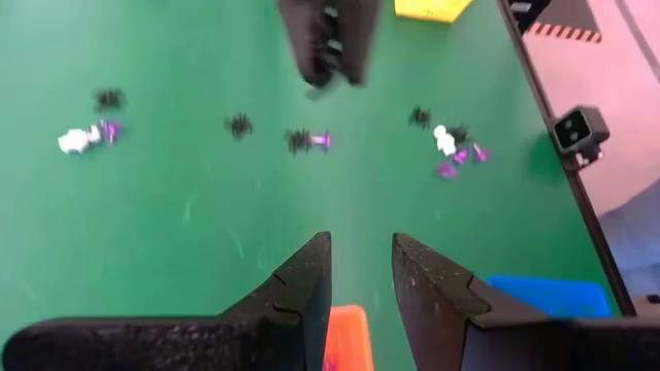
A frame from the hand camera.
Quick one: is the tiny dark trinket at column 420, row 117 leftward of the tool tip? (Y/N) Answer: N
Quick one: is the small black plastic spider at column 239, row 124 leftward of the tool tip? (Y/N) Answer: Y
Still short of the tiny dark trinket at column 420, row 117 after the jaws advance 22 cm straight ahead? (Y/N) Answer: Y
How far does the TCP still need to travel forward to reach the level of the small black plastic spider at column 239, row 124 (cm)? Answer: 28.0 cm
